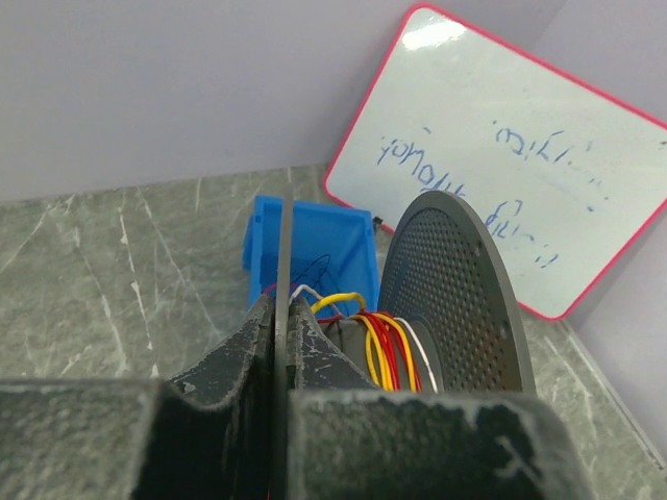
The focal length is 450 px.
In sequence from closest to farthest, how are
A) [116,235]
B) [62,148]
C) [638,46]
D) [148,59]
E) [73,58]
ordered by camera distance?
[73,58], [148,59], [62,148], [116,235], [638,46]

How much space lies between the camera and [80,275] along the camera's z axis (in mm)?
542

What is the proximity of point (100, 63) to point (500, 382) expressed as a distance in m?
0.529

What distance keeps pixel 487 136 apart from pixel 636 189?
20.1cm

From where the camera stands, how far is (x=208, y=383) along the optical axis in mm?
76

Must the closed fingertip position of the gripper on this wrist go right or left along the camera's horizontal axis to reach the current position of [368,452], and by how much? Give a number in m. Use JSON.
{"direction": "right", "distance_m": 0.018}

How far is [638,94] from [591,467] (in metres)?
0.507

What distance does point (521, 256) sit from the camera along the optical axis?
0.676 metres

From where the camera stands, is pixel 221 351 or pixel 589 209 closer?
pixel 221 351

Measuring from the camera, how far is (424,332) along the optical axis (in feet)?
0.570

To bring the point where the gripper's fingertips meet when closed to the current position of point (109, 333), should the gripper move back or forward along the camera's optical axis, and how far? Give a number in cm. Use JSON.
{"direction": "forward", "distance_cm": 36.7}

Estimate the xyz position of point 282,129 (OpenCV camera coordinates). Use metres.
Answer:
(-0.078, -0.183, 0.681)

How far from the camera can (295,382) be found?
3.17 inches

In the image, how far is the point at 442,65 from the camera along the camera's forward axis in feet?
2.020

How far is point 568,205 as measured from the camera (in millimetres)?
639

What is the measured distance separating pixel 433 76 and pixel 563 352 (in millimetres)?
457

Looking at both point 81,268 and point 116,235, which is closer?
point 81,268

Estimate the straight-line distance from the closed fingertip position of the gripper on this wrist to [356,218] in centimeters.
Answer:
44.4

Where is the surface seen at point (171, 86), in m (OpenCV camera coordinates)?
(-0.201, -0.202, 0.543)

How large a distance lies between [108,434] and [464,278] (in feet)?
0.444

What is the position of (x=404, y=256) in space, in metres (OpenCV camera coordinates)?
(0.033, 0.003, 0.211)

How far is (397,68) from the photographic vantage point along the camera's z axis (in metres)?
0.630

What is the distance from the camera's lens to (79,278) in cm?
53.9

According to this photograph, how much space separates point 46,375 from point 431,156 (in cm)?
56.4

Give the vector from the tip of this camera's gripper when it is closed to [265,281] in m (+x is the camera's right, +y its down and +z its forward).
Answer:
(-0.078, 0.025, 0.459)

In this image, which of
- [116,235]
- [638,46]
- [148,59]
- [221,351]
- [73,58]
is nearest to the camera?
[221,351]

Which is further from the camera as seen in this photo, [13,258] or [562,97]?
[562,97]
